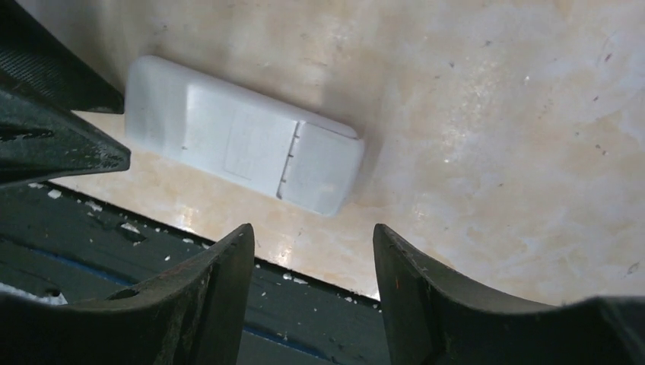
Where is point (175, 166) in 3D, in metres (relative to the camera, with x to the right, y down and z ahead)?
(-0.097, -0.012, 0.216)

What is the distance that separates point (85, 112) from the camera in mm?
196

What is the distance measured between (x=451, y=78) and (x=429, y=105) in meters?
0.017

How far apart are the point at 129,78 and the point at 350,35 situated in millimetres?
122

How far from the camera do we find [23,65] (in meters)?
0.168

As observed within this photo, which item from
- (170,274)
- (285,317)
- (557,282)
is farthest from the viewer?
(285,317)

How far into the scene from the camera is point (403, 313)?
96mm

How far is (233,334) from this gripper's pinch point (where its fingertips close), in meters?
0.055

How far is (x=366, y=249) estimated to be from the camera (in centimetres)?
21.5

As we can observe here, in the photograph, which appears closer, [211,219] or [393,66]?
[393,66]

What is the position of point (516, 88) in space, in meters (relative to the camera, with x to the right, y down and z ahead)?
(0.097, -0.048, 0.163)

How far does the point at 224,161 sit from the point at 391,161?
9.6 centimetres

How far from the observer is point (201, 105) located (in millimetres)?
177

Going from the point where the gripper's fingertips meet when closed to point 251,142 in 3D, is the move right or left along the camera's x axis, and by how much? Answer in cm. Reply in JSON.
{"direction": "left", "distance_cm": 3.5}

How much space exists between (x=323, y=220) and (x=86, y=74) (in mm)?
161

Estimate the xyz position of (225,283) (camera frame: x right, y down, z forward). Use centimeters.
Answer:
(-2.9, 3.0, 9.9)

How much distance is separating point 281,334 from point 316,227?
101 millimetres

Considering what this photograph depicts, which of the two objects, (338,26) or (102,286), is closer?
(338,26)

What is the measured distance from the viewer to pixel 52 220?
9.95 inches

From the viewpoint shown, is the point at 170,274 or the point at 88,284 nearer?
the point at 170,274

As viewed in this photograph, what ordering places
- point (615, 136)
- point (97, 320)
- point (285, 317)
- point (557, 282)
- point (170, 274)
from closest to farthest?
point (97, 320), point (170, 274), point (615, 136), point (557, 282), point (285, 317)

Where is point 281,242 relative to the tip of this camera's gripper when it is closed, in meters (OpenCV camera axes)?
(-0.024, 0.019, 0.076)

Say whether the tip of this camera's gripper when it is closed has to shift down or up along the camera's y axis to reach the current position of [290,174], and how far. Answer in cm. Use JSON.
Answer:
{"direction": "up", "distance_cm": 2.6}

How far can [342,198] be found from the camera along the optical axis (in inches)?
7.32

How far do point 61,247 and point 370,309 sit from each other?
24.9cm

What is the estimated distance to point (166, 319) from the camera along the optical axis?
62 mm

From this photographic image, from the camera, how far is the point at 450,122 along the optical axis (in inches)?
6.88
